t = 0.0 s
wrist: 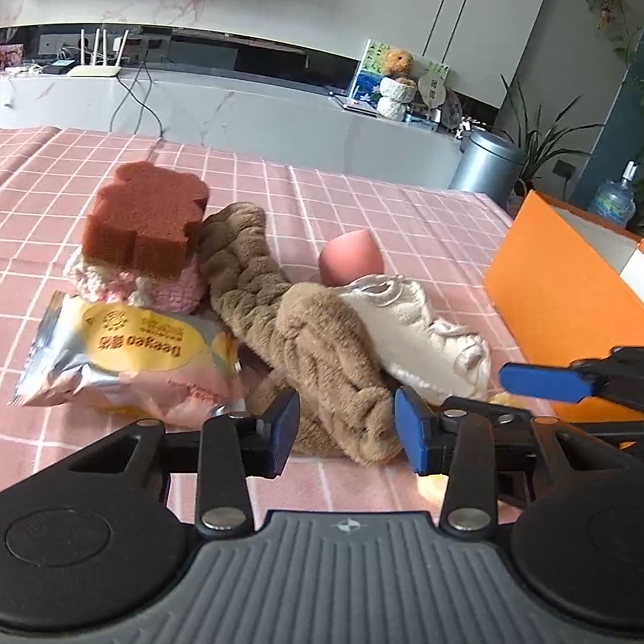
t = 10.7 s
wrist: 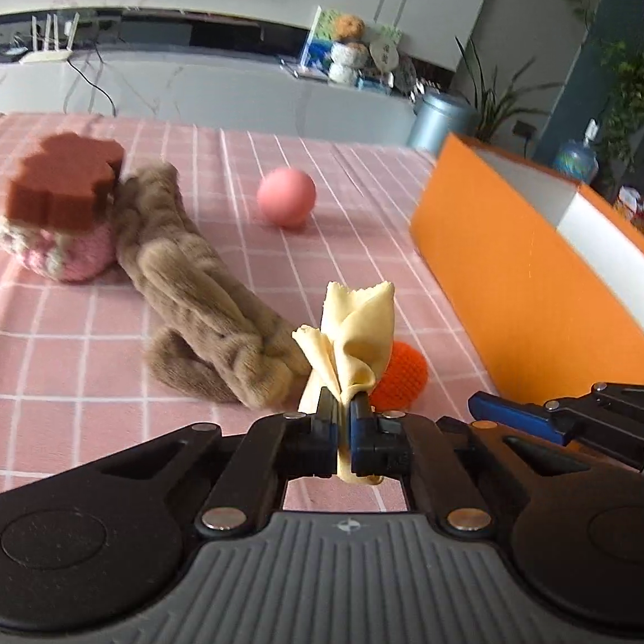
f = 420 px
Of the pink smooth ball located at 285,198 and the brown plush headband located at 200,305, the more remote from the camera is the pink smooth ball.
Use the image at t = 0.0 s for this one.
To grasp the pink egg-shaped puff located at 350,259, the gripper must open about 5.0 centimeters.
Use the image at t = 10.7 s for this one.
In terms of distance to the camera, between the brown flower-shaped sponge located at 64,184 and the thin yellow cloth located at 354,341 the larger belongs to the brown flower-shaped sponge.
